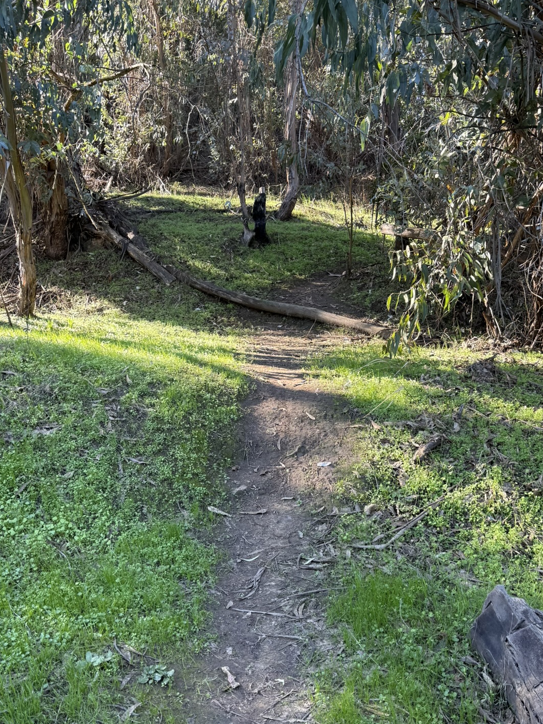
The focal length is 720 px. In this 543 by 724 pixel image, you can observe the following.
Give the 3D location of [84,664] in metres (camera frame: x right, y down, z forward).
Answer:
(-0.96, 1.55, 3.67)

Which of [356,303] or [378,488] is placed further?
[356,303]

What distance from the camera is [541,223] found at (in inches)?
307

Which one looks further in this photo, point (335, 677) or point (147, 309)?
point (147, 309)

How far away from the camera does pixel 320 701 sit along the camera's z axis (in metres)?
3.57

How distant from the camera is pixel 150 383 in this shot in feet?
21.2

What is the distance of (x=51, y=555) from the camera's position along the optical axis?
4.42 meters

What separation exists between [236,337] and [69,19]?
4.29m

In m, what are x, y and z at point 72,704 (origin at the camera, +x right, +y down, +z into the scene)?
(-0.95, 1.63, 3.40)

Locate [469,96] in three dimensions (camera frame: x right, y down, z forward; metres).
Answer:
(2.29, -3.06, 8.45)

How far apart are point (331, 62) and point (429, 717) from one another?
4.11 meters

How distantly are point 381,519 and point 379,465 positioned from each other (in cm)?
65

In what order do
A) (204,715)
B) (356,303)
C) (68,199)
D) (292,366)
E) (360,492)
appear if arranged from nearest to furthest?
(204,715)
(360,492)
(292,366)
(356,303)
(68,199)

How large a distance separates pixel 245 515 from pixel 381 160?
614 cm

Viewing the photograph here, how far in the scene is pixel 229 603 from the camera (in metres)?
4.38

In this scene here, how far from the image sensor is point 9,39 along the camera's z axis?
757 cm

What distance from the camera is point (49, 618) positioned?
3.92 meters

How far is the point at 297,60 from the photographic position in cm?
493

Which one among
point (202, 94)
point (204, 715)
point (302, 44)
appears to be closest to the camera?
point (204, 715)

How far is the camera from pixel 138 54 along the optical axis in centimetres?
1269

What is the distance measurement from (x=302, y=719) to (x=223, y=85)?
14.4 m

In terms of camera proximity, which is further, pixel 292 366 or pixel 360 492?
pixel 292 366

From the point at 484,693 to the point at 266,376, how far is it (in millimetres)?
4446
